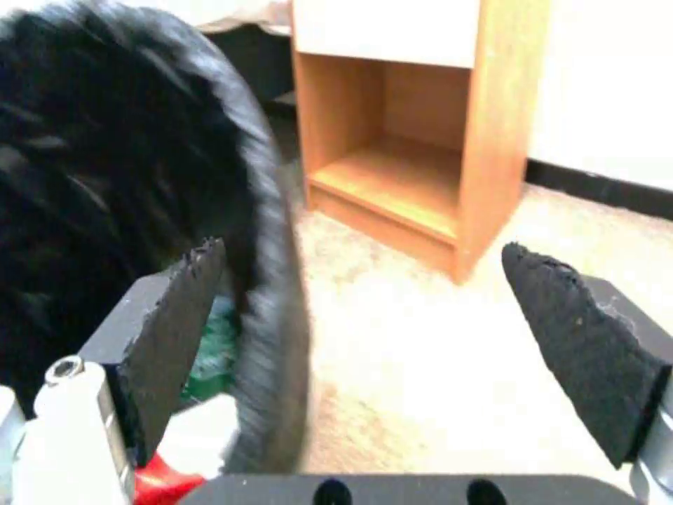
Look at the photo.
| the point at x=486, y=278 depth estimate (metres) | 0.62 |
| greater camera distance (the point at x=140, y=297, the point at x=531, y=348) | point at x=531, y=348 |
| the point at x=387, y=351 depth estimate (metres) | 0.53 |
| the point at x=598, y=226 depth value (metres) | 0.70 |
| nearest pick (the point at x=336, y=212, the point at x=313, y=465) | point at x=313, y=465 |
